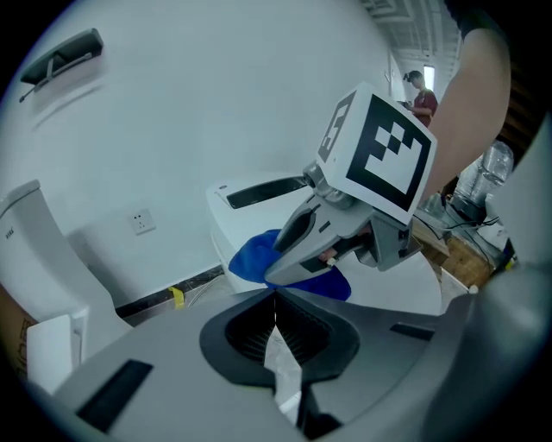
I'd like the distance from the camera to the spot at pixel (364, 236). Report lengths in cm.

11.2

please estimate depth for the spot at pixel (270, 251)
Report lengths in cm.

15.3

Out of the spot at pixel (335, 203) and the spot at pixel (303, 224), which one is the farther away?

spot at pixel (303, 224)

